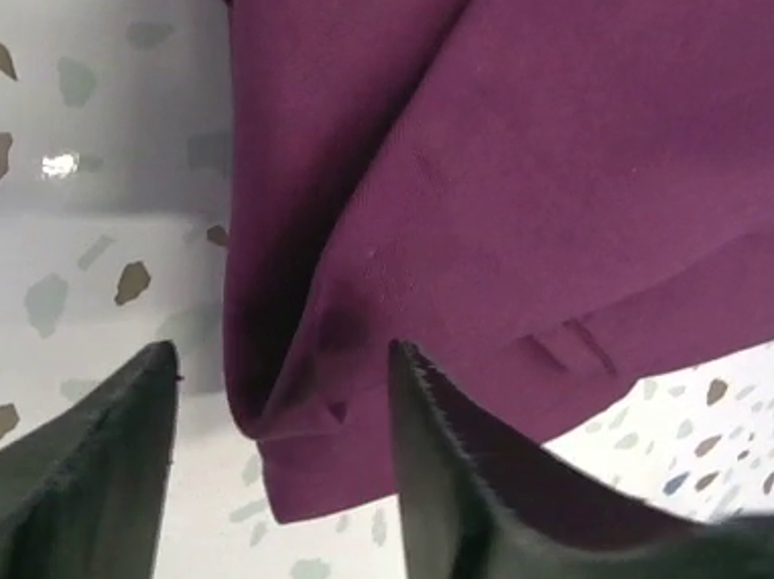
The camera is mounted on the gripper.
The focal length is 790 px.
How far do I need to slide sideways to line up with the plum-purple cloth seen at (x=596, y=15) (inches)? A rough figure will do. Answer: The off-center distance of the plum-purple cloth seen at (x=596, y=15) from the gripper centerline is 3 inches right.
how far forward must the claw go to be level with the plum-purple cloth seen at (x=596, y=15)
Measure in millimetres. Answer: To be level with the plum-purple cloth seen at (x=596, y=15), the gripper must still advance 92 millimetres.
